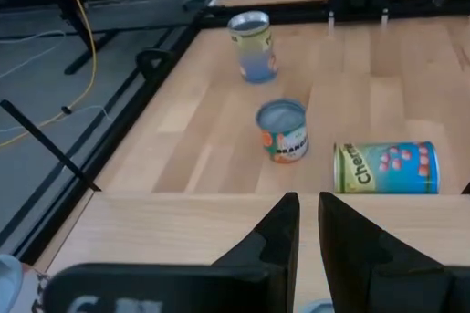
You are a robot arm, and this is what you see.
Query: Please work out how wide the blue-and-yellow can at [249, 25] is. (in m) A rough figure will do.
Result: 0.06
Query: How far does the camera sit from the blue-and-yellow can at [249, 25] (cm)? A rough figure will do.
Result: 47
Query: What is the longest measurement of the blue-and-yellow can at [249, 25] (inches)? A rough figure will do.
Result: 4
